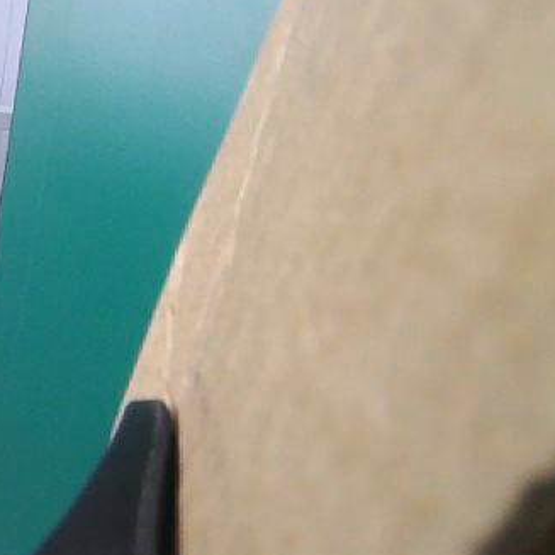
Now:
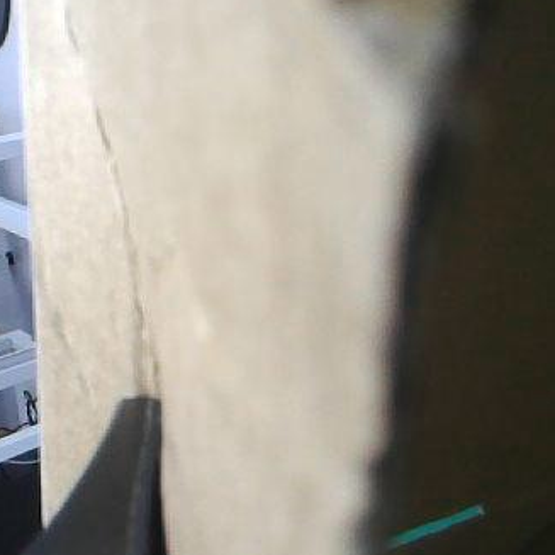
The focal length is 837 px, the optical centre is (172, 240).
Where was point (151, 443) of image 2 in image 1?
on the gripper
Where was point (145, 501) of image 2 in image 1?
on the gripper
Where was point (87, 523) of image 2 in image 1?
on the gripper
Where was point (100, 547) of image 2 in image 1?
on the gripper
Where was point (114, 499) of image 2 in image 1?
on the gripper
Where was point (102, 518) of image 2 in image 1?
on the gripper
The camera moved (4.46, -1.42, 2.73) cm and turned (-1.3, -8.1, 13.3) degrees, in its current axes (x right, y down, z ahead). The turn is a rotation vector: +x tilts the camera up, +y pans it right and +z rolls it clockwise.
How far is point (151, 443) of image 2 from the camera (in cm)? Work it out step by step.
Match in image 1: it moves with the camera, so can't triangulate
Depth ~ 10.0 cm
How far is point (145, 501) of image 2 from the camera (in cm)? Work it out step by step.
Match in image 1: it moves with the camera, so can't triangulate
Depth ~ 8.8 cm
